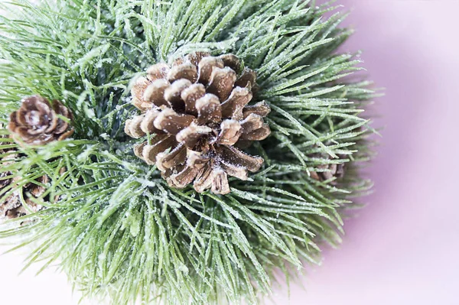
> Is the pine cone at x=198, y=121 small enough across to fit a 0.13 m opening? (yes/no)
Yes
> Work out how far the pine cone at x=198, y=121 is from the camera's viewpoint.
Approx. 0.24 m
